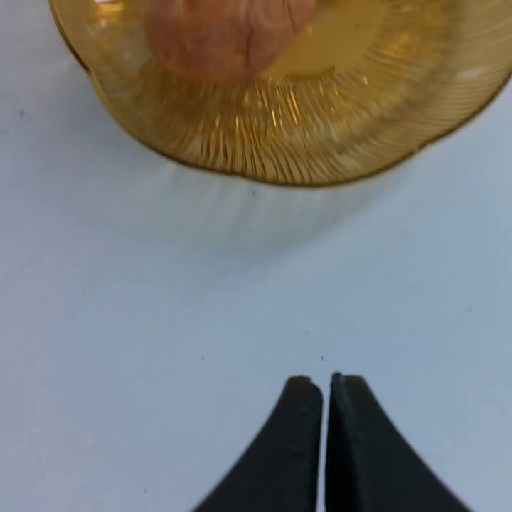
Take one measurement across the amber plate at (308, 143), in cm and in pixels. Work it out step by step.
Physical size ≈ 21.3 cm
Edge pixels: (97, 93), (498, 93)
Size in pixels = 498 - 97 = 401 px
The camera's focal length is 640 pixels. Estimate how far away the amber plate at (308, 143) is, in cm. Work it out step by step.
Distance from the camera = focal length × physical size / size in pixels = 640 × 21.3 / 401 = 34.0 cm
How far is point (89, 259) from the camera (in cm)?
36.1
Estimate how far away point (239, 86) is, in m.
0.363
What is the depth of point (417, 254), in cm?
37.1
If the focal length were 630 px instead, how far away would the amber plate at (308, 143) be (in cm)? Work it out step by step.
Distance from the camera = focal length × physical size / size in pixels = 630 × 21.3 / 401 = 33.5 cm
